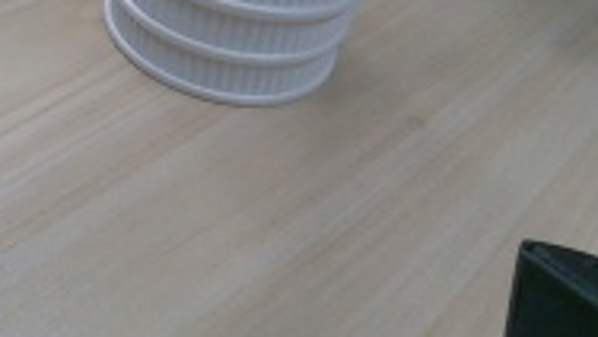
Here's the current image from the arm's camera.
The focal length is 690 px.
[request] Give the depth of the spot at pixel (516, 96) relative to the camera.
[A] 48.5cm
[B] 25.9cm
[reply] [B] 25.9cm
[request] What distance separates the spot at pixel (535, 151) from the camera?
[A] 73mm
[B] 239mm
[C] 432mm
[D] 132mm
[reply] [B] 239mm
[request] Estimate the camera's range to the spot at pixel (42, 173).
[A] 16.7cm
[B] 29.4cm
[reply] [A] 16.7cm
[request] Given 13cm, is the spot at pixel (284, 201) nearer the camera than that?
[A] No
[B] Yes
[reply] [A] No
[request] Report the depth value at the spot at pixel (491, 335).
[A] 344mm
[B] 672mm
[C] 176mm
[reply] [C] 176mm
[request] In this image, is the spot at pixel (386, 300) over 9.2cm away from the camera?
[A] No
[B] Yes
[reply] [B] Yes
